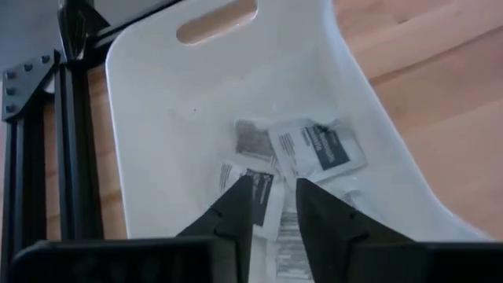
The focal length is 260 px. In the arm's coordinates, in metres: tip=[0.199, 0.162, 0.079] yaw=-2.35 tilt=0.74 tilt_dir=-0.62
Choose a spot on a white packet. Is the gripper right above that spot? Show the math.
White packet: pixel (318, 152)
Spot straight below the gripper: (284, 209)
Offset right in the picture ≈ 0.026 m
Offset up in the picture ≈ 0.039 m
Picture right, in the arm's axes = (cos(yaw), sin(yaw)) = (cos(-2.35), sin(-2.35)) = (-0.703, -0.711)
Picture up, in the arm's axes = (-sin(yaw), cos(yaw)) = (0.711, -0.703)
Move = offset right * picture right + offset up * picture up = 0.026 * (-0.703, -0.711) + 0.039 * (0.711, -0.703) = (0.009, -0.046) m
New position = tip + move = (0.199, 0.162) + (0.009, -0.046) = (0.208, 0.116) m
Distance to move = sqrt(0.009^2 + (-0.046)^2) = 0.047 m
Lined up (within 0.02 m)? 0.047 >= 0.02, so no
